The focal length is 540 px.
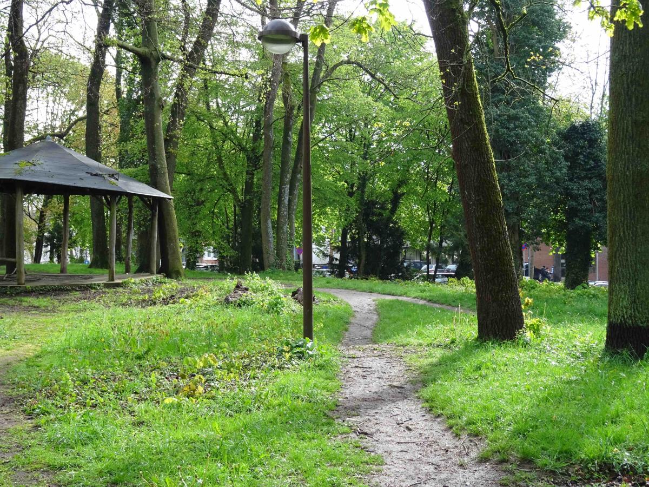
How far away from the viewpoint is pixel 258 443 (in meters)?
4.53

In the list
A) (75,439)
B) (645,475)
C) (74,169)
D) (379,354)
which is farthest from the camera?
(74,169)

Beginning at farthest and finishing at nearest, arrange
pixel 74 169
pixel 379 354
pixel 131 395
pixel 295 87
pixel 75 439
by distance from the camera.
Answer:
pixel 295 87 > pixel 74 169 > pixel 379 354 > pixel 131 395 > pixel 75 439

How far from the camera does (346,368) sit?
7.51 metres

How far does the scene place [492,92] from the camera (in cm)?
2434

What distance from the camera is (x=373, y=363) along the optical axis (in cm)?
791

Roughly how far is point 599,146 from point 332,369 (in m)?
21.2

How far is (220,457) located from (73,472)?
110 centimetres

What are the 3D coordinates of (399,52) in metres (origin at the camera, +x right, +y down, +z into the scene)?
(3.82, -9.75, 27.50)

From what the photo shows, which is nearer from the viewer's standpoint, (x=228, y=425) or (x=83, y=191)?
(x=228, y=425)

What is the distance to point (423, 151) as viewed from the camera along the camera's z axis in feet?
101

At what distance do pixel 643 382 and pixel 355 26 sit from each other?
181 inches

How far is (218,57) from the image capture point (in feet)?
62.6

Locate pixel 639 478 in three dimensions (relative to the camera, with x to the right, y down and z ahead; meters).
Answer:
(2.16, 1.61, 3.69)

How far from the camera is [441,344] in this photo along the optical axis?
8.84 metres

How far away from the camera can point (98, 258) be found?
78.1 feet

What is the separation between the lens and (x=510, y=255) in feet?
26.6

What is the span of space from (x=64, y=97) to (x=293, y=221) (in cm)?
1501

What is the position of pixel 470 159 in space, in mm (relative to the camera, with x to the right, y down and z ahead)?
(2178, -1248, 8055)

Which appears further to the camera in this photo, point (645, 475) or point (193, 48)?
point (193, 48)

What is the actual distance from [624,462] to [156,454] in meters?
3.54

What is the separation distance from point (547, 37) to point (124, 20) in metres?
18.8

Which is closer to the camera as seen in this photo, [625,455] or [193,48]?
[625,455]
